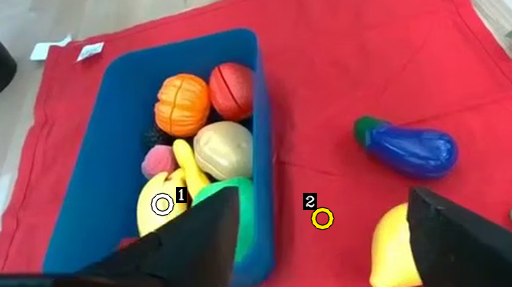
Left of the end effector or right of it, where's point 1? left
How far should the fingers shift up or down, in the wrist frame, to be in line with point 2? 3.2 in down
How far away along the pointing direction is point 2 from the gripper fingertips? approx. 4.9 in
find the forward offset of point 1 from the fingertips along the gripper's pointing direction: approx. 5.0 in
